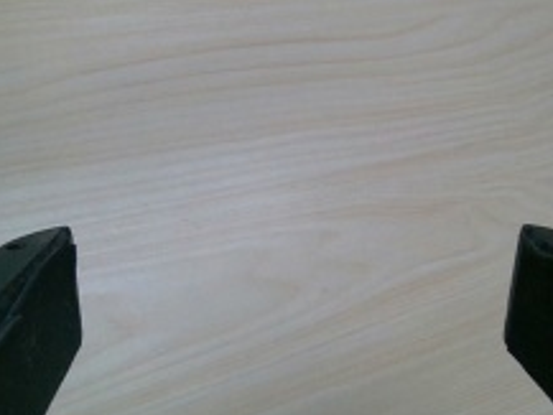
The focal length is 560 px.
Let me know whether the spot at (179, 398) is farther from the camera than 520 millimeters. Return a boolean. false
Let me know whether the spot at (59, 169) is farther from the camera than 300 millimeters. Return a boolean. false
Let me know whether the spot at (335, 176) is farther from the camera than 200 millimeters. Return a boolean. true
